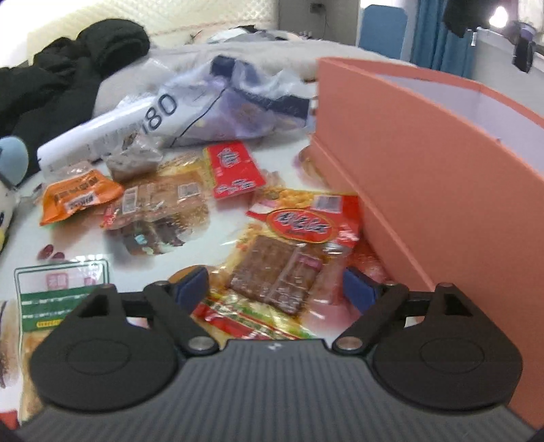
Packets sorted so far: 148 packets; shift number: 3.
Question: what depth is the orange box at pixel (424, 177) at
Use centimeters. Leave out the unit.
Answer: 12

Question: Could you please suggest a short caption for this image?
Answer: Gripper above scattered small packets

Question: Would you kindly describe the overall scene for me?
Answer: A black two-fingered gripper reaches over a pale surface scattered with small, colourful packets. A large salmon-coloured box stands on the right, and behind the packets are crumpled plastic, pale bags and some black material.

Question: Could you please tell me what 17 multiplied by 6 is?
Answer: 102

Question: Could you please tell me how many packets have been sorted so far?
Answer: 148 packets

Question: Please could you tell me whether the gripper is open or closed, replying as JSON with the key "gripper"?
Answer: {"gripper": "open"}

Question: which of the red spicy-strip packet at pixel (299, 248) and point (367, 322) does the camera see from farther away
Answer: red spicy-strip packet at pixel (299, 248)

